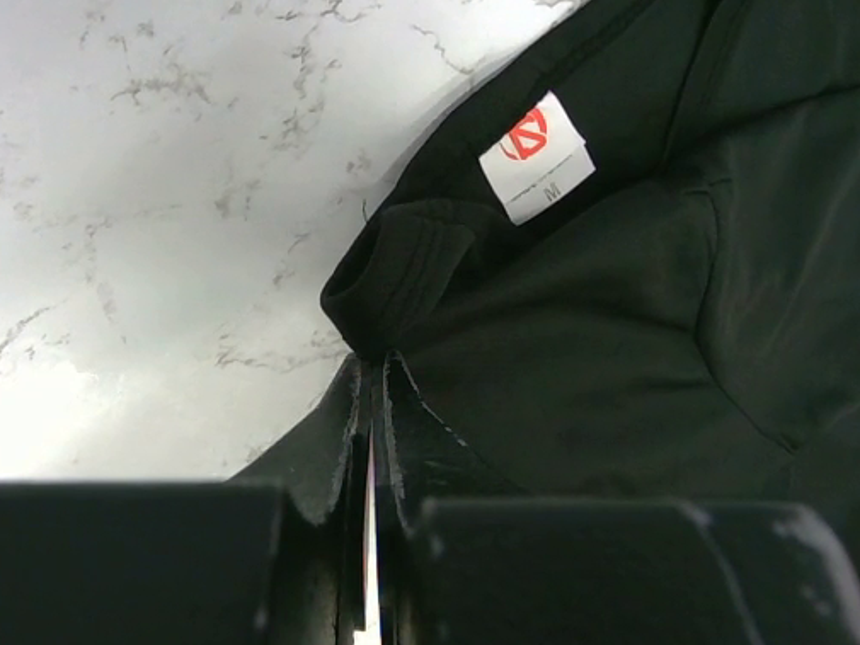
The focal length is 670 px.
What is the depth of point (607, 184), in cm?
19.4
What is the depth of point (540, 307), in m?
0.189
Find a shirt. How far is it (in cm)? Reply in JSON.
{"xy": [676, 300], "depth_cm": 21.1}
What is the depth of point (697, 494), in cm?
24.7
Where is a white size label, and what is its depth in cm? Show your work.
Location: (537, 157)
Opposite edges: (513, 130), (561, 198)
Span in pixels = √((561 − 513)² + (198 − 130)²) = 83 px
True span ≈ 2.3 cm
Distance = focal length × true span / span in pixels = 670 × 2.3 / 83 = 18.6 cm
